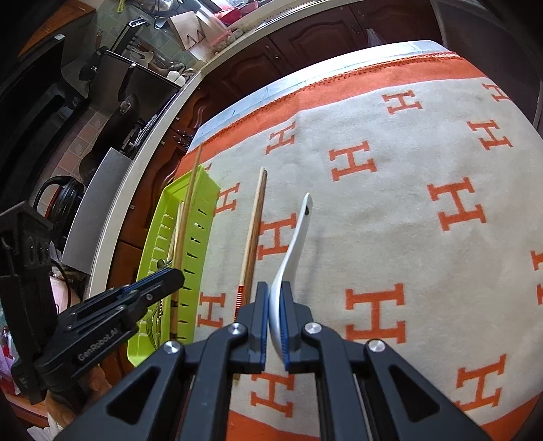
Judging by depth only, is the spot at 404,153 nearer to the viewer than the spot at 96,246? (yes/no) yes
How much farther off is the spot at 277,251 than the spot at 362,322? A rough figure will do. 3 inches
Give me the range from the camera to the spot at 167,77. A rough figure will do. 26 inches
How far is it from the spot at 167,77 over to the spot at 404,153? A rough figure will do. 40 inches
